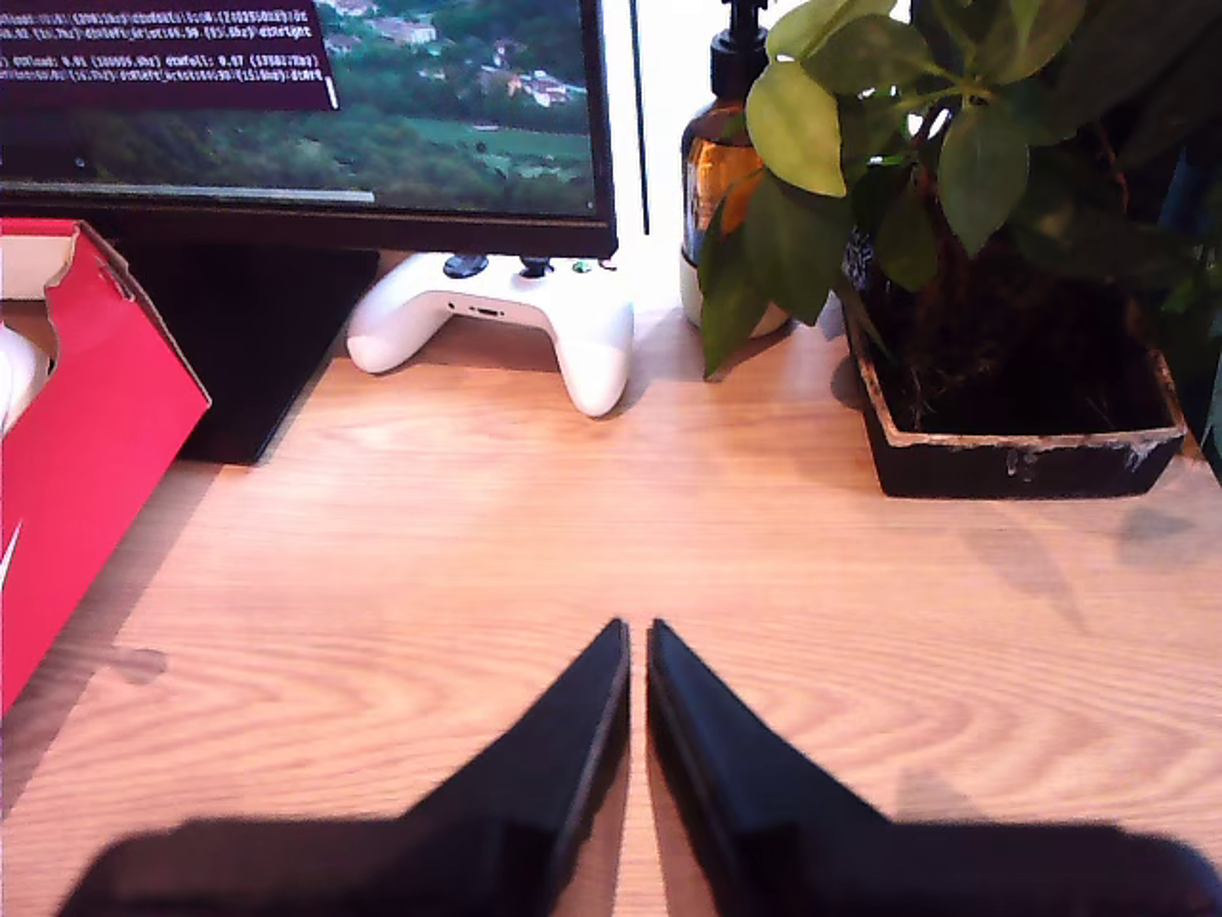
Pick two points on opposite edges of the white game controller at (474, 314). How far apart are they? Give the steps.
Physical size ≈ 14.8 cm
Edge pixels: (367, 293), (631, 346)
Size in the image = √((631 - 367)² + (346 - 293)²) = 269 px
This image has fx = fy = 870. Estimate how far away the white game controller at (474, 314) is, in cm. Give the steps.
Depth = focal length × physical size / size in the image = 870 × 14.8 / 269 = 47.9 cm
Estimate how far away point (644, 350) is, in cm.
47.7
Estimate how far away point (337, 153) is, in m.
0.338
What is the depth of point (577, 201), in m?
0.333
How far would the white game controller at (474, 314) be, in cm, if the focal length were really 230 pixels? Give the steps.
Depth = focal length × physical size / size in the image = 230 × 14.8 / 269 = 12.7 cm
